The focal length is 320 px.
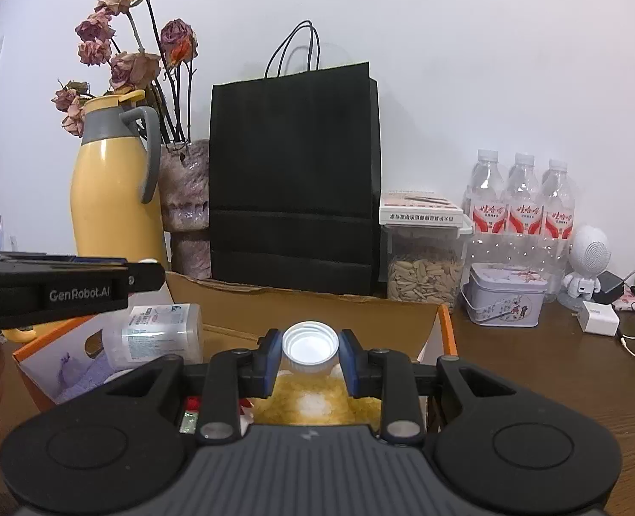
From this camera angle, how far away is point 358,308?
30.3 cm

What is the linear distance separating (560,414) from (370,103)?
381 mm

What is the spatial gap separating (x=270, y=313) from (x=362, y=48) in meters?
0.433

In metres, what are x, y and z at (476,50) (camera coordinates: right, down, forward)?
(0.255, -0.331, 0.382)

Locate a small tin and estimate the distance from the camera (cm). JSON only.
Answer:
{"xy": [504, 298], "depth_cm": 35.6}

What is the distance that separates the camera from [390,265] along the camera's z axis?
40.9cm

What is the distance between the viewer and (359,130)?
0.371 m

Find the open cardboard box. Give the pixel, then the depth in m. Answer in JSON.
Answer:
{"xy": [312, 304], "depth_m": 0.318}

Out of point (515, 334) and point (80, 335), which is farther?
point (515, 334)

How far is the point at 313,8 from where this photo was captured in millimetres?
431

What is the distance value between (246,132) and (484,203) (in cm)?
35.9

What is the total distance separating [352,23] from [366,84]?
0.195 m

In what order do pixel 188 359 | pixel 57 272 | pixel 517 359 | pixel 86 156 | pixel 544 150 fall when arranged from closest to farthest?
1. pixel 57 272
2. pixel 188 359
3. pixel 517 359
4. pixel 86 156
5. pixel 544 150

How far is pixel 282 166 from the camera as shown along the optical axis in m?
0.425

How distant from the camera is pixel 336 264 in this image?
43.3cm

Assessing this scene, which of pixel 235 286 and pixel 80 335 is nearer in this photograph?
pixel 80 335

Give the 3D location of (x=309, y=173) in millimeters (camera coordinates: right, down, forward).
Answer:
(-11, -112, 414)

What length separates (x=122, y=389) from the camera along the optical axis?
6.7cm

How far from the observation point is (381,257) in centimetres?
42.8
